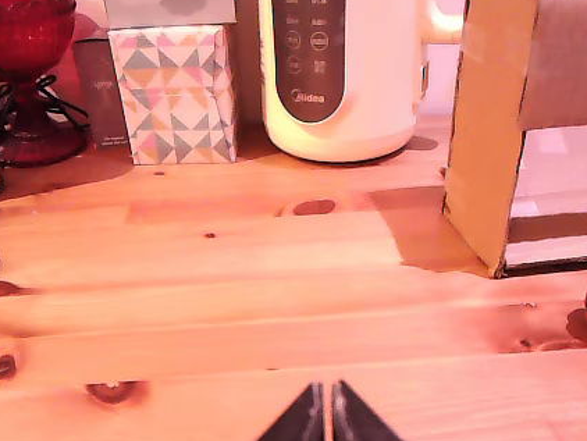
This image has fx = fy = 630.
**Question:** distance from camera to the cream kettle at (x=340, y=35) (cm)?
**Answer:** Maybe 52.9 centimeters.

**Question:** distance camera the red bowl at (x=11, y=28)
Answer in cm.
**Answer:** 55.0 centimeters, roughly.

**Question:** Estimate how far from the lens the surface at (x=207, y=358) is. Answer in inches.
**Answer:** About 13.8 inches from the camera.

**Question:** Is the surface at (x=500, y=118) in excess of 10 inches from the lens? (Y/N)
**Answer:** Y

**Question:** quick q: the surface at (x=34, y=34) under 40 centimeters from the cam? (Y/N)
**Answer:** N

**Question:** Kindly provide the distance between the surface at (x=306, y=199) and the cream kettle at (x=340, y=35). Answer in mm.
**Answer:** approx 138 millimeters

